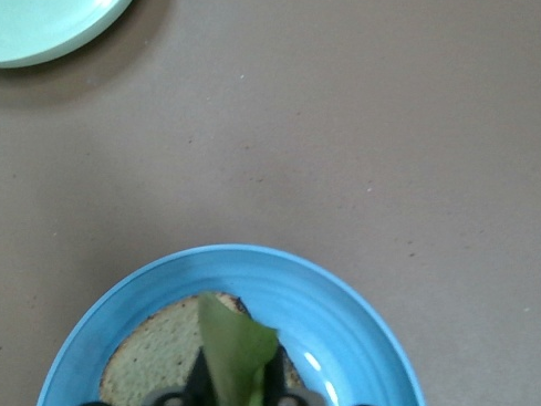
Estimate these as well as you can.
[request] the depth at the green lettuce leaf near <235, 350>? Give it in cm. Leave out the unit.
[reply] 13.3
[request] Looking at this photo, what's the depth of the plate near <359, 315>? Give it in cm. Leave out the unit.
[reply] 21.8
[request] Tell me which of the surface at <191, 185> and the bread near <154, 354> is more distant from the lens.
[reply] surface at <191, 185>
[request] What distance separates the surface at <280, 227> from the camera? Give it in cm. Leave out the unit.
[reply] 26.2
